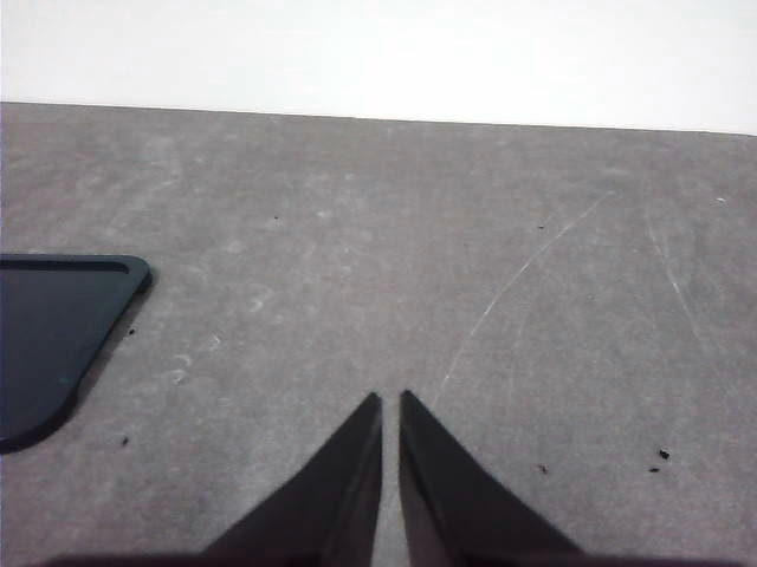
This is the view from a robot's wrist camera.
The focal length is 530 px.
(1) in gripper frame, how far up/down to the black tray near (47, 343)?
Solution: down: 0.069 m
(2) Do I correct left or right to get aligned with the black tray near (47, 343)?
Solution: left
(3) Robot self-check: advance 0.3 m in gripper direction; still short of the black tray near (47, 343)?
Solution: no
